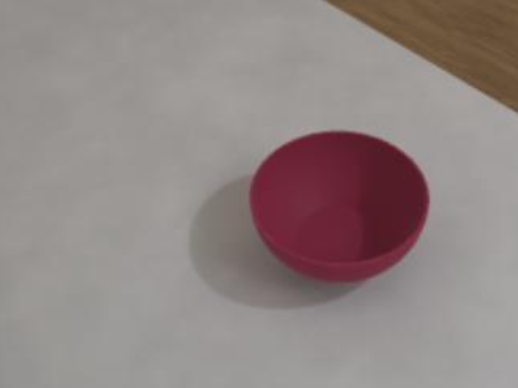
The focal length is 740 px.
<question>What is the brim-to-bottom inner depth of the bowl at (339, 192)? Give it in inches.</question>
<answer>2 inches</answer>
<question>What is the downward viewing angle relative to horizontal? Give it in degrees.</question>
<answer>48°</answer>
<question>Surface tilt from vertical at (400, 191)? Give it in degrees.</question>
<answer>28°</answer>
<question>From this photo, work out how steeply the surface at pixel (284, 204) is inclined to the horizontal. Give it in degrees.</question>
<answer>50°</answer>
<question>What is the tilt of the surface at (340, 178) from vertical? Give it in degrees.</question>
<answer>38°</answer>
